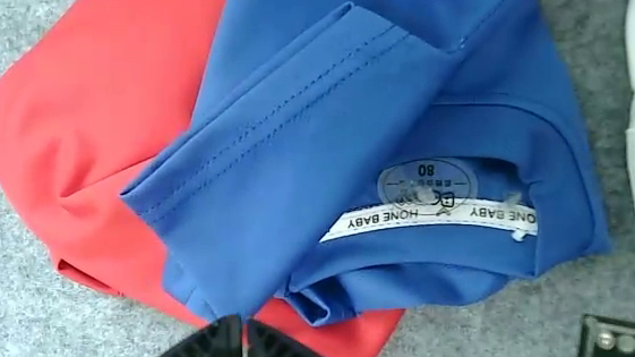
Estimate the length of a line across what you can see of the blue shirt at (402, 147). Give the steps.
True size: about 15.1 cm
Opposite edges: (169, 147), (588, 147)
Size in the image = 588 - 169 = 419 px
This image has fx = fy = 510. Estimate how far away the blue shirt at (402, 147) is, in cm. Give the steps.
Distance from the camera = focal length * true size / size in the image = 510 * 15.1 / 419 = 18.4 cm
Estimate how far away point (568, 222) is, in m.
0.187
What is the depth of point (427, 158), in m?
0.193
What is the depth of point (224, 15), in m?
0.178
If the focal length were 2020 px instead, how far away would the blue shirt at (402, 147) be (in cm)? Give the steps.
Distance from the camera = focal length * true size / size in the image = 2020 * 15.1 / 419 = 72.8 cm
